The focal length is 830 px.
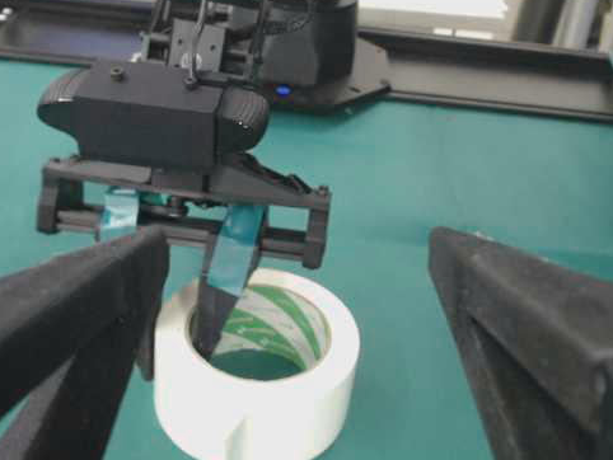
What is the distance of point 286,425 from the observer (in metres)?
0.427

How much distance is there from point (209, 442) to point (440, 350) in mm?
191

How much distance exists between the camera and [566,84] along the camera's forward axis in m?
1.017

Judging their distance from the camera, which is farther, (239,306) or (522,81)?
(522,81)

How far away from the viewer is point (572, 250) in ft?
2.249

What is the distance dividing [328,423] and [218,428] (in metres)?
0.060

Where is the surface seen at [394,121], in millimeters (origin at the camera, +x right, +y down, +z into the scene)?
(93, -114, 869)

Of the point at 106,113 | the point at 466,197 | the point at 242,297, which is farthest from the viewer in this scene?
the point at 466,197

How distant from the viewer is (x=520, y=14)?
369.0 centimetres

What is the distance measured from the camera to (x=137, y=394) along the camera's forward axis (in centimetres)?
49.2

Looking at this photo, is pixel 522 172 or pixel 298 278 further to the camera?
pixel 522 172

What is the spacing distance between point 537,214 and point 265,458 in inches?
15.63

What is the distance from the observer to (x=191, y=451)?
0.451 meters

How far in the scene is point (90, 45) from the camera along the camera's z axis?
3.212 ft

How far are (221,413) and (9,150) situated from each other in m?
0.412

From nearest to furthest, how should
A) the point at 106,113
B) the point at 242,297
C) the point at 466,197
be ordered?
the point at 106,113, the point at 242,297, the point at 466,197

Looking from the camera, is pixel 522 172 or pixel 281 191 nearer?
pixel 281 191

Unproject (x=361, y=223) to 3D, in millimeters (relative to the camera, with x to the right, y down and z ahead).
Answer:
(46, -6, 692)

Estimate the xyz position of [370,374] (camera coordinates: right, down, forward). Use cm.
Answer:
(4.1, 9.3, 53.4)

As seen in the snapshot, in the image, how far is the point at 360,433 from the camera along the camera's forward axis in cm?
48.7

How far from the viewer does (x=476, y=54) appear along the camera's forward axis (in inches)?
41.87

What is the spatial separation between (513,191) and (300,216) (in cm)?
21.2

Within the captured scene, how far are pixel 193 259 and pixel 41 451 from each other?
49.9 centimetres
